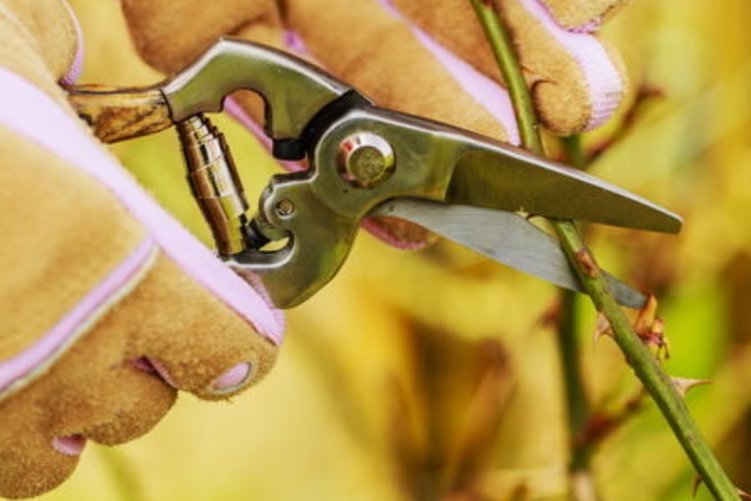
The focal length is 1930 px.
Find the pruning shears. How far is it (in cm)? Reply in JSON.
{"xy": [358, 175], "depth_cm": 39.0}
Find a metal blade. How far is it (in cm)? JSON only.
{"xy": [503, 242], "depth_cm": 39.6}
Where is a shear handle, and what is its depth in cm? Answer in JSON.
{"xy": [214, 88], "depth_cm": 39.1}
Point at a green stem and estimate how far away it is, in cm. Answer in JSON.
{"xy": [592, 278], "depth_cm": 38.2}
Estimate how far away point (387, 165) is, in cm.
38.9
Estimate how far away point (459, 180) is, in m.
0.390
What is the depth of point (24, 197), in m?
0.347
